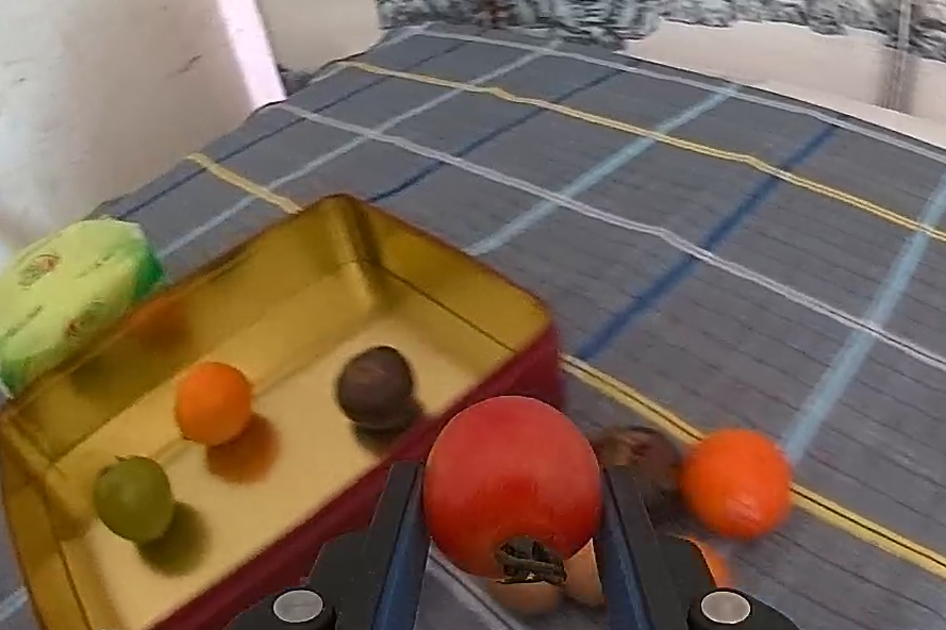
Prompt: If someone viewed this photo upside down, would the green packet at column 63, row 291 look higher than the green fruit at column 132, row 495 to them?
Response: no

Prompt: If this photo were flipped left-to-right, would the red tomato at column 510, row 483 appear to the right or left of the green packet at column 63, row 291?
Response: left

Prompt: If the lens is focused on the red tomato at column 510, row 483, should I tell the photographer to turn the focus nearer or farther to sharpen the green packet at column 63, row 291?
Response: farther

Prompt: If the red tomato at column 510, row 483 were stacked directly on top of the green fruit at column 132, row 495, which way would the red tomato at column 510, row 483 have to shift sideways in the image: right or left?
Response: left

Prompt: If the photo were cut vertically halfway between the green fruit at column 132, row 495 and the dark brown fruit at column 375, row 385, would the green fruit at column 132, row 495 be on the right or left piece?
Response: left

